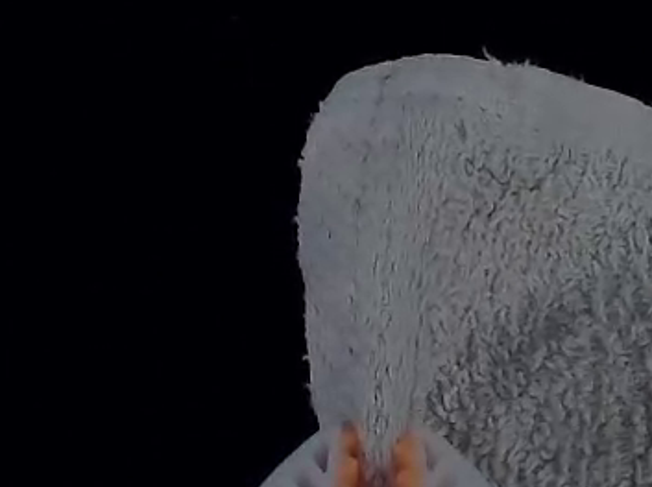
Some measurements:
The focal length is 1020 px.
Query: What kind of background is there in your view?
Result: The background is plain black with no visible detail.
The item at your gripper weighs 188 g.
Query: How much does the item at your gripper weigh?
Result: It weighs 188 g.
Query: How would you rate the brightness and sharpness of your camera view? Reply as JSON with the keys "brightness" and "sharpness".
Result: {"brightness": "dim", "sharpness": "somewhat soft"}
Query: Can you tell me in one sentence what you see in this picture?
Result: A grey, fluffy towel-like cloth with a smooth border and a rounded corner is at my gripper, whose orange parts show at the bottom edge.
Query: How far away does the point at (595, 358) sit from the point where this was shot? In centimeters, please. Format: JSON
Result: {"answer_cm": 15.6}
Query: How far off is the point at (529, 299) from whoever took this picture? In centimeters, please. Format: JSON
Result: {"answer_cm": 15.7}
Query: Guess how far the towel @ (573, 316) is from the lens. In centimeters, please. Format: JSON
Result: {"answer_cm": 15.7}
